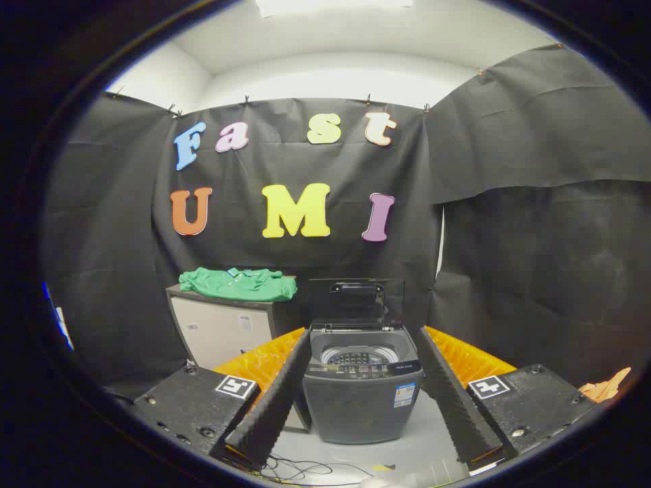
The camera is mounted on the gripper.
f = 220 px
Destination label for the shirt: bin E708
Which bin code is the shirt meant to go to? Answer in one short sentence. The shirt should go to bin E708.
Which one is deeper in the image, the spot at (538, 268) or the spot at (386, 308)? the spot at (386, 308)
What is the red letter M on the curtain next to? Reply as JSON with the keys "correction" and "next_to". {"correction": "The letter M is yellow, not red.", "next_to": "the letters U and I"}
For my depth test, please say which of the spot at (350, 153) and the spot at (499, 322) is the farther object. the spot at (350, 153)
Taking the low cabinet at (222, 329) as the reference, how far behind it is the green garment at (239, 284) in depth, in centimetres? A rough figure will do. about 10 cm
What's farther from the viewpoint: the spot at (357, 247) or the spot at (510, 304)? the spot at (357, 247)
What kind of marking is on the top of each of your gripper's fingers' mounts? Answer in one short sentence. Each one has a square black-and-white marker on it.
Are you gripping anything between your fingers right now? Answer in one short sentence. No, your gripper is open and isn't holding anything.
